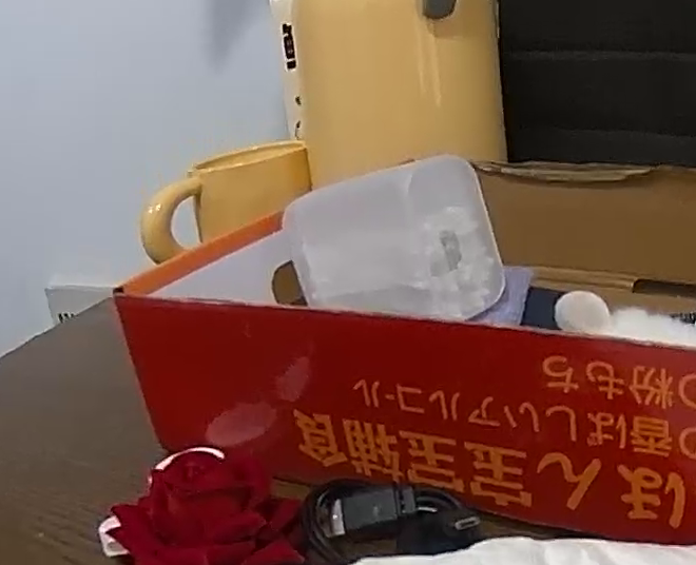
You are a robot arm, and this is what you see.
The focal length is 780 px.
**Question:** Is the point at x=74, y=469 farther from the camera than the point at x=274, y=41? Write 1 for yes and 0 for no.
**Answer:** 0

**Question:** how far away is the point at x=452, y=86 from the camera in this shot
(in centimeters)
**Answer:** 50.3

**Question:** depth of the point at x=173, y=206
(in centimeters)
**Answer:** 56.1

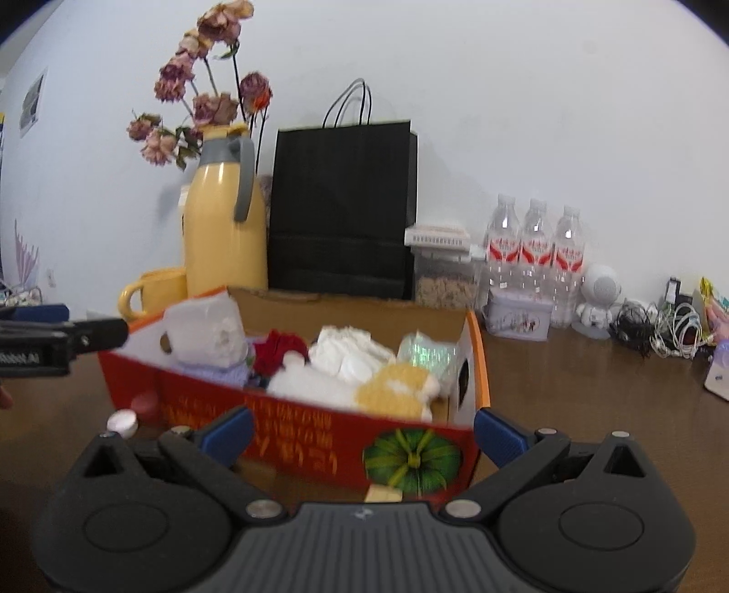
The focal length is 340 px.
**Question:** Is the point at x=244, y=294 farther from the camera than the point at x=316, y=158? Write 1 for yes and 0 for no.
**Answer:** 0

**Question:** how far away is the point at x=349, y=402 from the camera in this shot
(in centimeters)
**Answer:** 21.7

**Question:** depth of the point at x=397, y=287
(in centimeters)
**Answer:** 55.3

